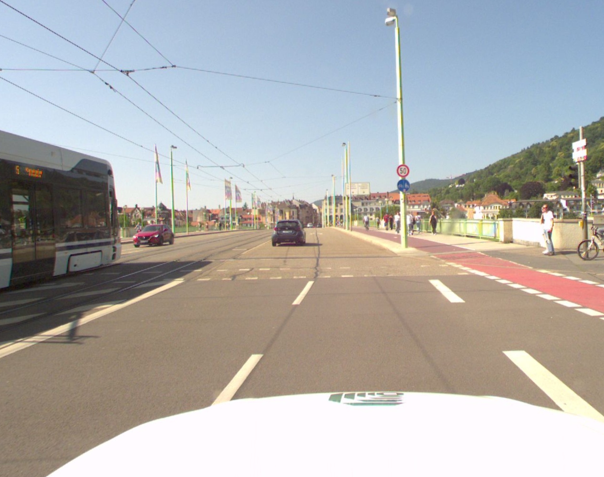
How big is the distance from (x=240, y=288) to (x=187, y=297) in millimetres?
1320

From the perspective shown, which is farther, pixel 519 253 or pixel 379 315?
pixel 519 253

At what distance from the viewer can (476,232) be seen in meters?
24.1

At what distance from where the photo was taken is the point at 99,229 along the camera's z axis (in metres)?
15.2

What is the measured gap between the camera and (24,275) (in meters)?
11.7

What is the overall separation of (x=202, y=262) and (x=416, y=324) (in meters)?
11.0

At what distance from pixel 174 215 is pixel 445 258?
152 ft

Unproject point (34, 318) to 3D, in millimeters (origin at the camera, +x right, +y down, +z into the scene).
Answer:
(-4161, 1230, 8031)

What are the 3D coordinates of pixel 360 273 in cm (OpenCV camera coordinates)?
(162, 91, 1207)

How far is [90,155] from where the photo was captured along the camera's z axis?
1511cm

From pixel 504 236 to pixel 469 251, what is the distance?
4.21 metres

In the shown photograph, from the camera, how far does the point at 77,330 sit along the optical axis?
6990mm

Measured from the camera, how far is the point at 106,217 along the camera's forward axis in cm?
1651

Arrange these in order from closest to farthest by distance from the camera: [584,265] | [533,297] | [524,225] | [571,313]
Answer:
[571,313], [533,297], [584,265], [524,225]

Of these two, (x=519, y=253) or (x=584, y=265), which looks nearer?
(x=584, y=265)

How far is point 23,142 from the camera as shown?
11.8 meters

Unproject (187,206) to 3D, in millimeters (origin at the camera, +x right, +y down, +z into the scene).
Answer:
(-14605, -4314, 63317)

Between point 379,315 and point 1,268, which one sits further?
point 1,268

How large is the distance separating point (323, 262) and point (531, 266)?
651 cm

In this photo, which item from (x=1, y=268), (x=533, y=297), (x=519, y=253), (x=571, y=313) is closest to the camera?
(x=571, y=313)

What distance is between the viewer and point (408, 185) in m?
20.3

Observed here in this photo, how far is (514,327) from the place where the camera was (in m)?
6.02

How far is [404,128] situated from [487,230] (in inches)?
274
